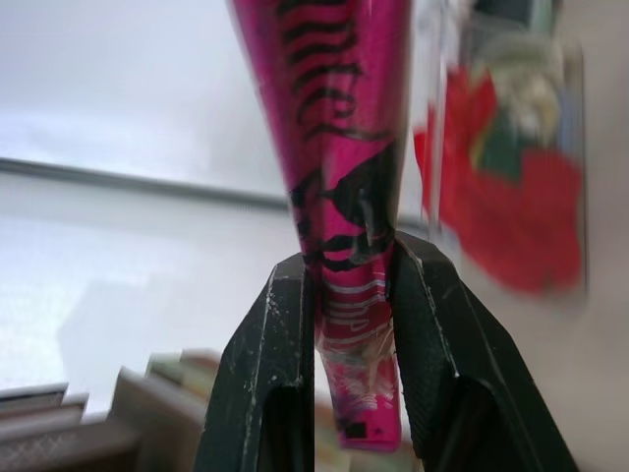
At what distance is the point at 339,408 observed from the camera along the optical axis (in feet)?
0.37

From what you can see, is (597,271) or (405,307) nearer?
(405,307)

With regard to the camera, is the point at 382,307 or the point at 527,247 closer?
the point at 382,307

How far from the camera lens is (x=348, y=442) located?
120 millimetres

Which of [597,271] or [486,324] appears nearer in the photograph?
[486,324]

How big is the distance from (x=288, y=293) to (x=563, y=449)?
0.153 ft

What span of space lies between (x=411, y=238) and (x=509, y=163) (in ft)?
1.23

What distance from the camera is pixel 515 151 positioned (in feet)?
1.32

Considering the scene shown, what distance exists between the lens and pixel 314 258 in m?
0.07

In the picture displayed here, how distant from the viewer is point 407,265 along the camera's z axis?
0.07m

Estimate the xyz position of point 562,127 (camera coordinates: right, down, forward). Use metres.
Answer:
(0.270, -0.120, 0.416)

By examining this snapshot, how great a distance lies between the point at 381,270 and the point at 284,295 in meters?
0.02

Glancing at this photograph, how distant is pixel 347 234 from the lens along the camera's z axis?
7.0cm

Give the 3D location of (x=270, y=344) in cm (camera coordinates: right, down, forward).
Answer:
(-0.7, 1.7, 6.2)

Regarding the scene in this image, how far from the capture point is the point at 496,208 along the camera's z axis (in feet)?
1.27

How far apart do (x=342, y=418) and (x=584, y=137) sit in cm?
42.0

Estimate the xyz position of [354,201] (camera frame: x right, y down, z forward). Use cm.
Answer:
(0.7, -0.6, 6.5)

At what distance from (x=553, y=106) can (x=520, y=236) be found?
15.9 cm

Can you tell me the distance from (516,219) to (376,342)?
1.151 ft

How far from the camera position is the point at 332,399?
0.364 ft

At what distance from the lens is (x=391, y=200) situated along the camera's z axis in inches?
2.68
